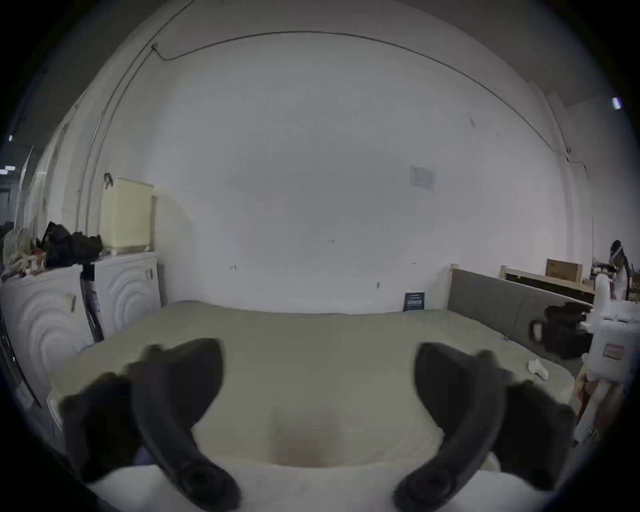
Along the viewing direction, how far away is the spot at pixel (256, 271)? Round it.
About 120 cm.
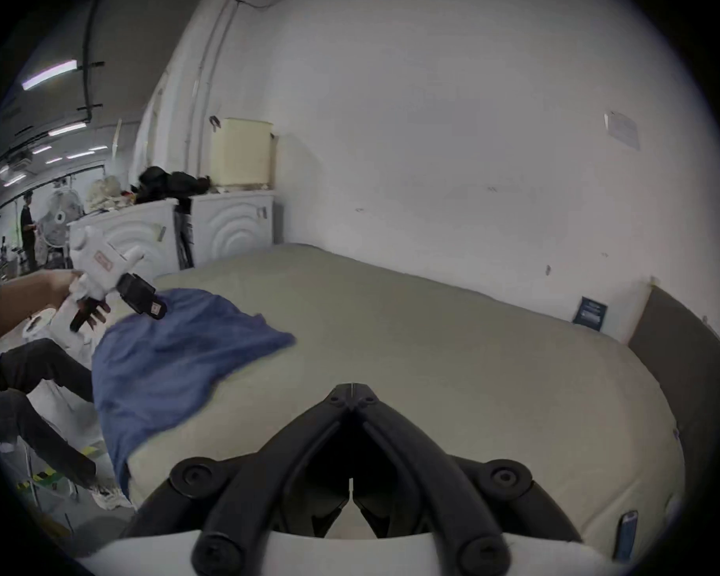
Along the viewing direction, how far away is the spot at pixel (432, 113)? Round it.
About 81 cm.
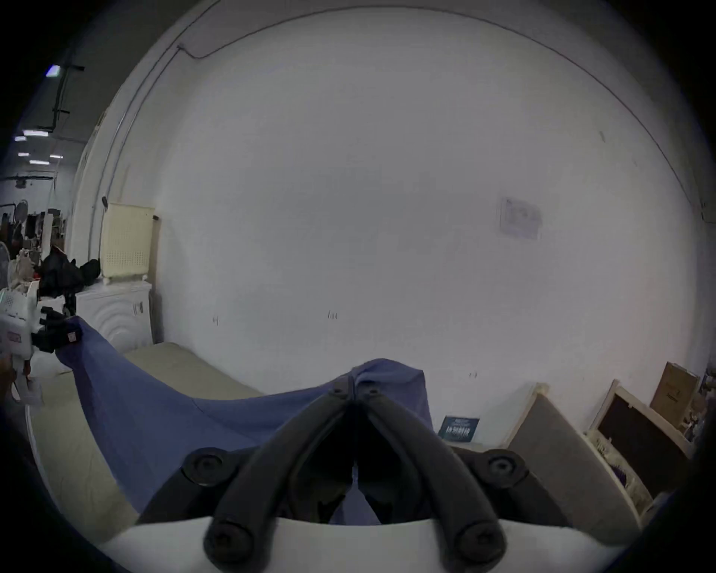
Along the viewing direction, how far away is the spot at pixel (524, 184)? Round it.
About 68 cm.
